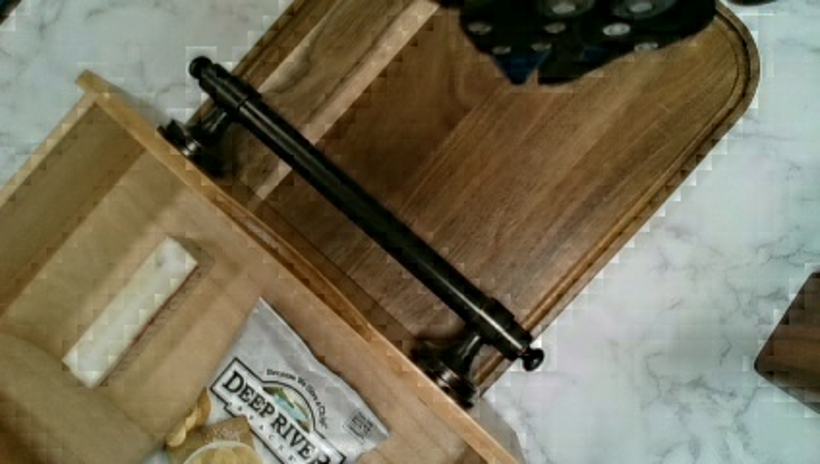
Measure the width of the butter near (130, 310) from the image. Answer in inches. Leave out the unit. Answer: 1.2
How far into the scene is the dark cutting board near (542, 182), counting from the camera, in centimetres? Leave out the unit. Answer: 43.7
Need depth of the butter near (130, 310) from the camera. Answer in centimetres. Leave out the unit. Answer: 42.0
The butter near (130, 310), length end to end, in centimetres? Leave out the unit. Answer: 12.0
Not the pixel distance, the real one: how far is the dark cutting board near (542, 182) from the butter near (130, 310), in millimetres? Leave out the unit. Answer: 307
